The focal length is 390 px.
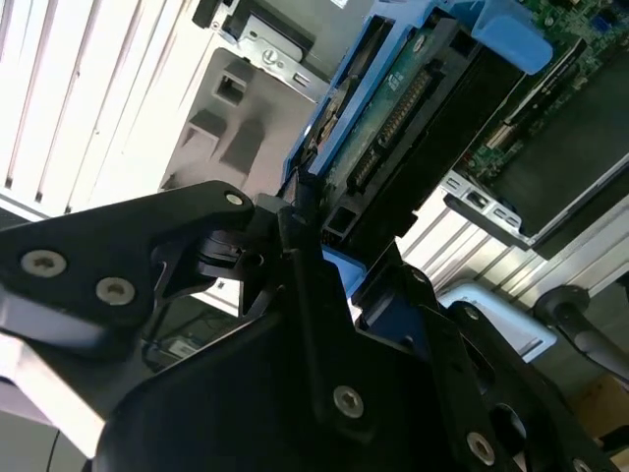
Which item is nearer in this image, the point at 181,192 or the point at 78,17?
the point at 181,192

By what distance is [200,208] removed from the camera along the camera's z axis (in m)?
0.10

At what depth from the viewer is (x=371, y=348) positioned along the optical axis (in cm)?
9.0

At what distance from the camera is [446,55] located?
105mm

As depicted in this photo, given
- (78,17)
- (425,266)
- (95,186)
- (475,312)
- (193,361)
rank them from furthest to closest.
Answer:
(425,266) → (95,186) → (78,17) → (475,312) → (193,361)

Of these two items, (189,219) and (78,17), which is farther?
(78,17)

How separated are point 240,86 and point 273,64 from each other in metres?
0.16

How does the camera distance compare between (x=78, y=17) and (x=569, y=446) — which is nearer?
(x=569, y=446)

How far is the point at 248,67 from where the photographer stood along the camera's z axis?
42.5cm

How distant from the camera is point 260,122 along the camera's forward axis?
0.46m

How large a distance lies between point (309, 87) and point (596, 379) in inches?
90.82

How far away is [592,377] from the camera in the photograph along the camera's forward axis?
1.90 m

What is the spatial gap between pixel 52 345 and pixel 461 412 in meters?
0.08

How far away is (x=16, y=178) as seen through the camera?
1.685ft

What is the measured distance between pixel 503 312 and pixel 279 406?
0.59 meters

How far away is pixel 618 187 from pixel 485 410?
331mm

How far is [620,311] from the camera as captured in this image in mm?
1692

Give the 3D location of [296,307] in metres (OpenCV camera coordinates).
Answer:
(-0.004, 0.016, 0.086)

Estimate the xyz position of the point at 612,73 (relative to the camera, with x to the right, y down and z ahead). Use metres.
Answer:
(0.308, -0.164, 0.396)

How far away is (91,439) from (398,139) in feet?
0.34

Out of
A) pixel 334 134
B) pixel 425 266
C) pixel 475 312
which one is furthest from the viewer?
pixel 425 266

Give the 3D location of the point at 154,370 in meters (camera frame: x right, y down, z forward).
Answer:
(-0.029, 0.026, 0.072)

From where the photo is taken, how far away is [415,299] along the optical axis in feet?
0.38
